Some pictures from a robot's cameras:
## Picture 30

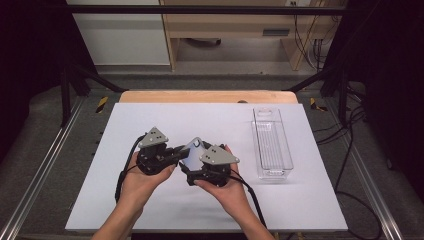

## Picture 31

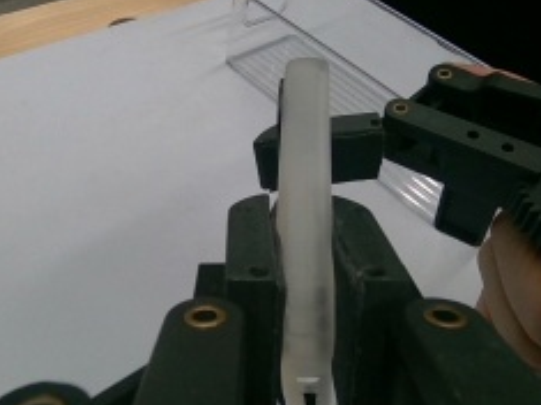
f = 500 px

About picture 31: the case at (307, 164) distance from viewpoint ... 107 mm
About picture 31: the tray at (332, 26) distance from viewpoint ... 530 mm
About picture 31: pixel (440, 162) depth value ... 160 mm
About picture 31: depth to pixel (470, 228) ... 177 mm
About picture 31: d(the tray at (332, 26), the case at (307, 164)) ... 461 mm
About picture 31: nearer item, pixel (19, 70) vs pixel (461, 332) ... pixel (461, 332)
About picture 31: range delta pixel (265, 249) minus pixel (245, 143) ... -300 mm
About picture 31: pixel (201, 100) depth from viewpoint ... 412 mm
